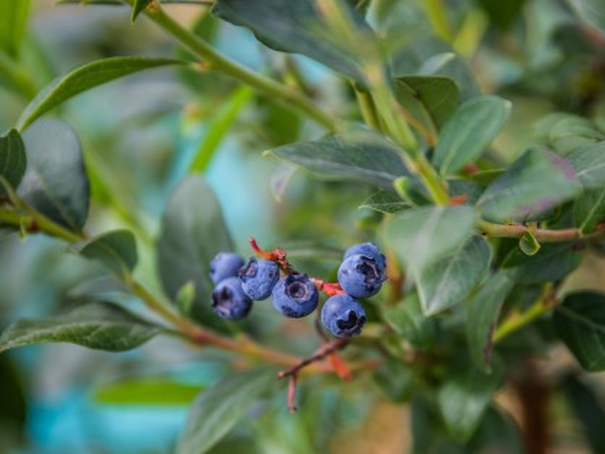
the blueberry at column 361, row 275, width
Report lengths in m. I'd say 0.014 m.
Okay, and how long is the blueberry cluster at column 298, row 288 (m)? Somewhere around 0.048 m.
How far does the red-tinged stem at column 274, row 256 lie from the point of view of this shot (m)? Maybe 0.393 m.
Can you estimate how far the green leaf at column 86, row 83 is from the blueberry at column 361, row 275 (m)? Approximately 0.117 m.
